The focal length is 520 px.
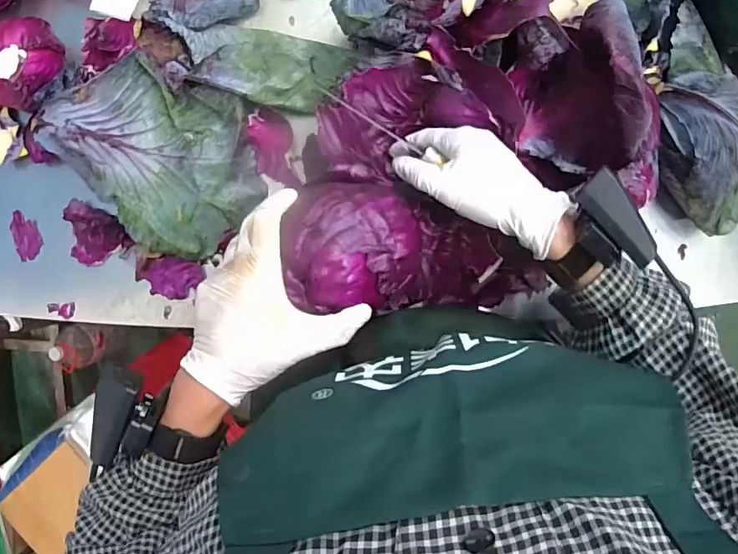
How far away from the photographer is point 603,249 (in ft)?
1.055

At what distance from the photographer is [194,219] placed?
0.450m

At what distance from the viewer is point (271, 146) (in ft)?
1.516

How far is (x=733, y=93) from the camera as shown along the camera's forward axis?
0.375 m

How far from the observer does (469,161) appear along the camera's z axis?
360 millimetres

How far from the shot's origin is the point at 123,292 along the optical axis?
467 millimetres

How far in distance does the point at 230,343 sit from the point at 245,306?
2.7cm

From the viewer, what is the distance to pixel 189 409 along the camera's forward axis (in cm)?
32.1

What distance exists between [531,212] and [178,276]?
0.319m

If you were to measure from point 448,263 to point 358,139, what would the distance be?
138 mm

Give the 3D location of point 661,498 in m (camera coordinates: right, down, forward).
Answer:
(0.142, 0.107, 0.199)

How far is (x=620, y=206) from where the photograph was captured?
1.030 ft

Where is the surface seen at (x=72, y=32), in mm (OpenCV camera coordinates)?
(-319, -266, 447)

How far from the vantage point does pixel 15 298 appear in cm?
46.5

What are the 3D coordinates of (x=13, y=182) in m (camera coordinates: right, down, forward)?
(-0.386, -0.097, 0.457)
